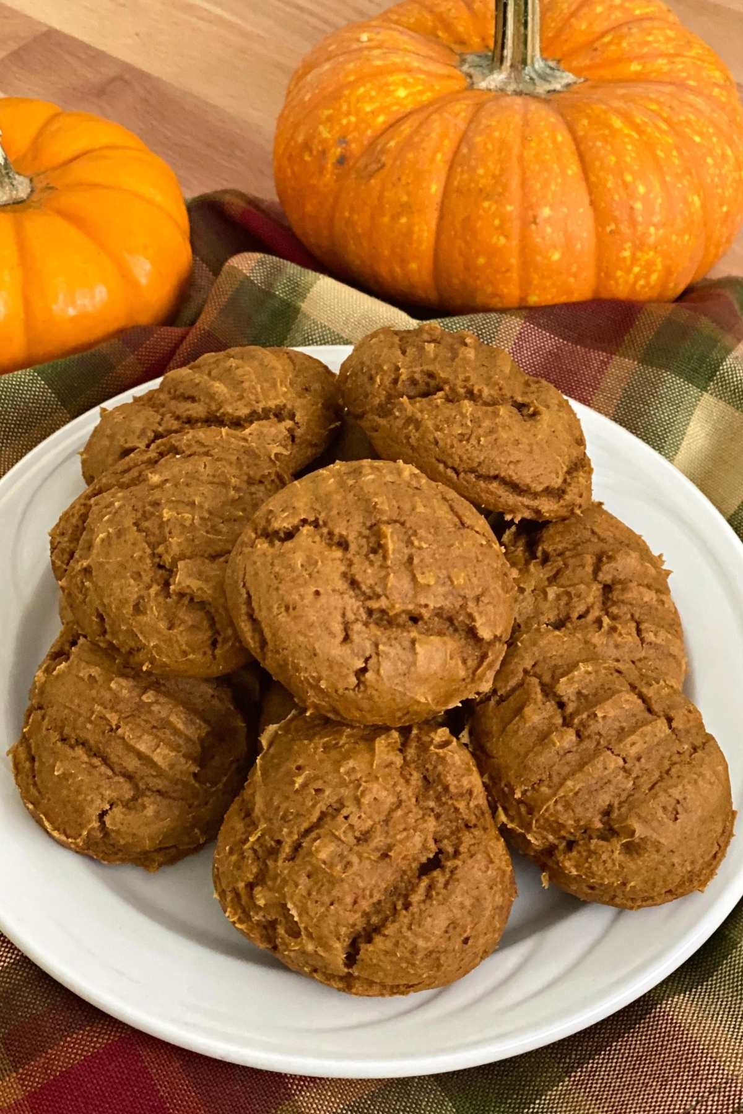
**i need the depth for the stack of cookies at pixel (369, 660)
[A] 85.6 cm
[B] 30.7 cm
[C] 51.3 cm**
B

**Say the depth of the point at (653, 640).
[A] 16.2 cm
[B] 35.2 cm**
B

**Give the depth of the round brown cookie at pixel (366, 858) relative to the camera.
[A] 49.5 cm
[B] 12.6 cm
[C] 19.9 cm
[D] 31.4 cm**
D

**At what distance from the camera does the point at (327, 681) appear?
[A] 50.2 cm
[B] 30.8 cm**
B

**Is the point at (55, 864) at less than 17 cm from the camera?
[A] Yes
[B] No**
B

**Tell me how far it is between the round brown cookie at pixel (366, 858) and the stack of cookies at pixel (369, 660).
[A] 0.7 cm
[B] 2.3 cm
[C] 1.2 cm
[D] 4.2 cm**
D

